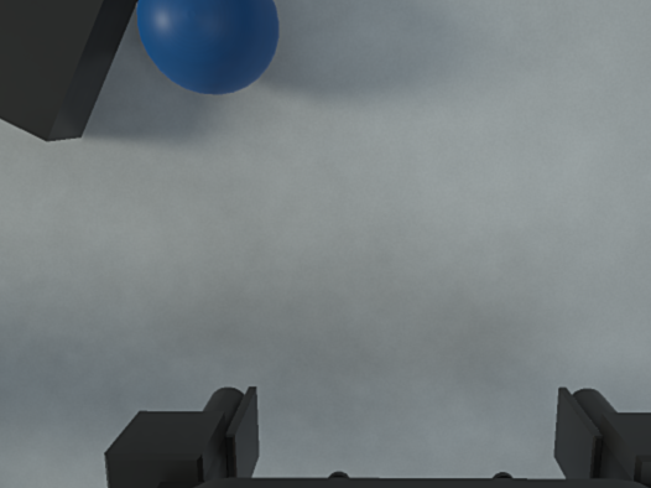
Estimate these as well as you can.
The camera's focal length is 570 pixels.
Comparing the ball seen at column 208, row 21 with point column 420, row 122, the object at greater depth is point column 420, row 122.
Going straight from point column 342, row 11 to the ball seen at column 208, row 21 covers 53 mm.
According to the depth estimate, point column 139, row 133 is 198 mm from the camera.
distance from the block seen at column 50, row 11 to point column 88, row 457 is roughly 162 mm
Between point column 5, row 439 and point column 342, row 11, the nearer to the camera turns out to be point column 342, row 11.
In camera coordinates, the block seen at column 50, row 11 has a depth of 169 mm.
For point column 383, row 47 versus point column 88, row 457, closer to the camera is point column 383, row 47.
